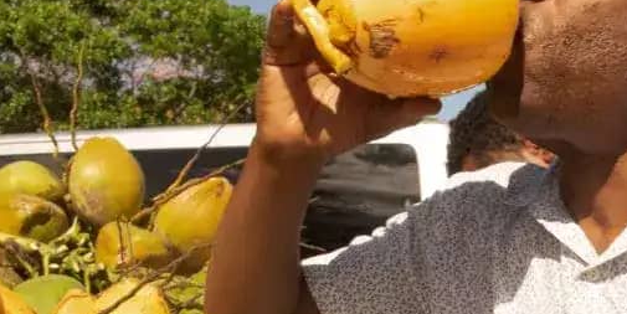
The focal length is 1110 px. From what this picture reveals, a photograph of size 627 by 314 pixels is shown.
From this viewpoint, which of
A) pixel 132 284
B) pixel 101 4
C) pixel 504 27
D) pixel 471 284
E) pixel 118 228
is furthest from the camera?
pixel 101 4

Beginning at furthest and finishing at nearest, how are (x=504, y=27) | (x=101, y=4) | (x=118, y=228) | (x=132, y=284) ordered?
1. (x=101, y=4)
2. (x=118, y=228)
3. (x=132, y=284)
4. (x=504, y=27)

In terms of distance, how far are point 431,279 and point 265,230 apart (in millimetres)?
257

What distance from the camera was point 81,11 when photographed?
16786mm

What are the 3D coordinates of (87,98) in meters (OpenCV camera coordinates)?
(-3.10, -0.79, 15.99)

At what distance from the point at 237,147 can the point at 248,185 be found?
11.3 ft

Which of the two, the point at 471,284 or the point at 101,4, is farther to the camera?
the point at 101,4

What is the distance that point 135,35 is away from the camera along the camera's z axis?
16.7 m

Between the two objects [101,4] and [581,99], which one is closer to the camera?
[581,99]

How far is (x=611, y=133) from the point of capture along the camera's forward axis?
1362 millimetres

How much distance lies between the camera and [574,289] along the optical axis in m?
1.37

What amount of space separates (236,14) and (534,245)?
1596 centimetres

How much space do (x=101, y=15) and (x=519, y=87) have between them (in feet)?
53.7

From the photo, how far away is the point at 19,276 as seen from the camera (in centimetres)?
323

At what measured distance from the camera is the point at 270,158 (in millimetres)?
1449

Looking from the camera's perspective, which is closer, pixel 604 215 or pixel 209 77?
pixel 604 215

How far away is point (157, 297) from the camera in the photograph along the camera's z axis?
2503mm

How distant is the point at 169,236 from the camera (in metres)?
3.26

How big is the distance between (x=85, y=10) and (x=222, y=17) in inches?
77.6

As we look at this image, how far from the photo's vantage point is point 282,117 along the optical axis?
143 centimetres

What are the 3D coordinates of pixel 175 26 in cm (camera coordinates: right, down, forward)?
(-199, -189, 1683)

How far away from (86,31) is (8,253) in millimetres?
13230

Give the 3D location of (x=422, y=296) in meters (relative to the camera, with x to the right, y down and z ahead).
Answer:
(0.16, 0.20, 1.61)
